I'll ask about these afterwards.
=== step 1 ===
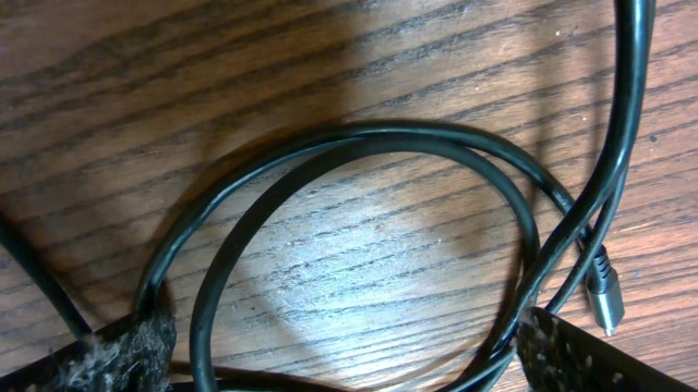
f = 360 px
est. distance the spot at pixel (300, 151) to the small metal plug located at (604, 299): 11.4 centimeters
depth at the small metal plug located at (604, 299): 11.9 centimeters
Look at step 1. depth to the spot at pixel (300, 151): 8.3 centimeters
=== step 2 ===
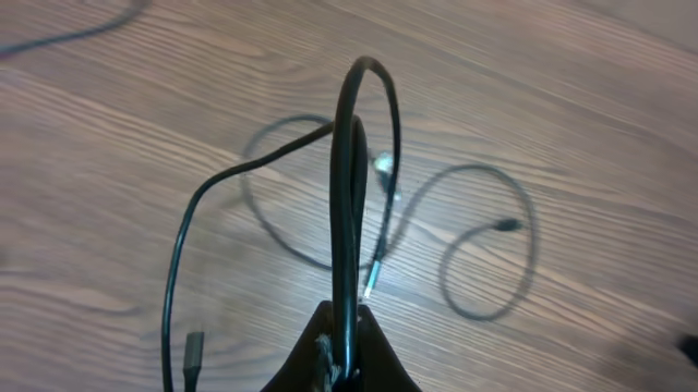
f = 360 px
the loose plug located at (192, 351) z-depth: 30.9 centimeters
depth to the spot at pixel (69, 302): 30.1 centimeters
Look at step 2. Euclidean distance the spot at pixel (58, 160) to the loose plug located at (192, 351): 21.5 centimeters
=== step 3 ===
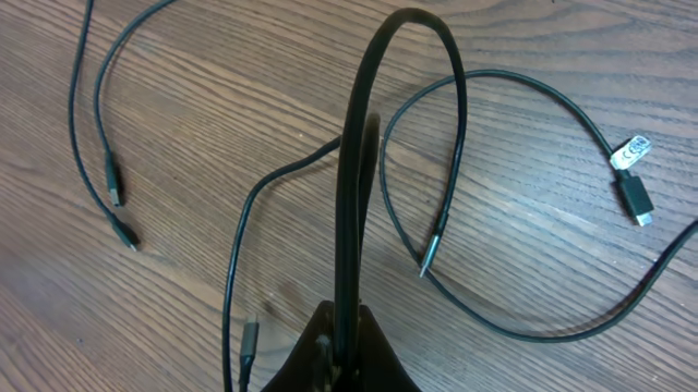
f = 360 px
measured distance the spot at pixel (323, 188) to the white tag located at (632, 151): 18.7 centimeters
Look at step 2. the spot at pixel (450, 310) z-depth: 35.7 centimeters
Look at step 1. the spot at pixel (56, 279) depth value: 9.0 centimeters
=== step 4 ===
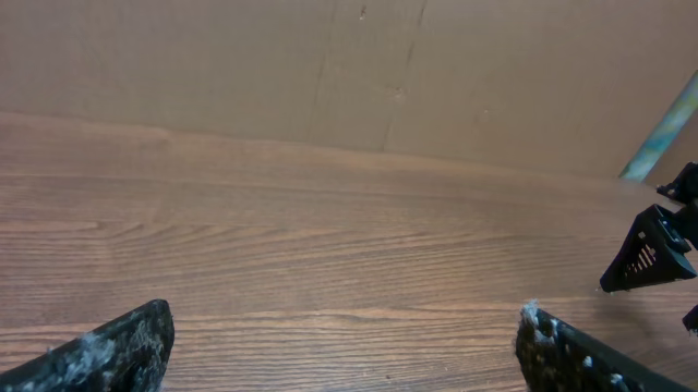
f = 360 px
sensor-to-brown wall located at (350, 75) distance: 59.5 centimeters
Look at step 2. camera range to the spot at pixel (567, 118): 43.5 centimeters
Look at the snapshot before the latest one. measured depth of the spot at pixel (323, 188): 25.6 centimeters
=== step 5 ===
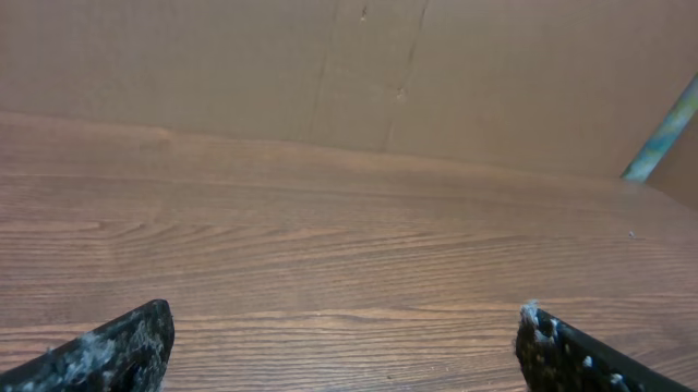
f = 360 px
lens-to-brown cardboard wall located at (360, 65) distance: 59.0 centimeters
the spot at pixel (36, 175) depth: 38.5 centimeters
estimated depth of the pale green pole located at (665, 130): 85.9 centimeters
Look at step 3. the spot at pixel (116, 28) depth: 32.2 centimeters
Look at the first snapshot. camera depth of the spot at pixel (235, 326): 10.6 centimeters
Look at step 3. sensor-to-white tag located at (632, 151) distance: 19.5 centimeters
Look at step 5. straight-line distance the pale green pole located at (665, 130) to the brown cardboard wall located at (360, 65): 80.5 centimeters
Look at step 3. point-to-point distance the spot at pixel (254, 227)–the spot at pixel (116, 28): 23.4 centimeters
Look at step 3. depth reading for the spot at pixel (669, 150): 19.8 centimeters
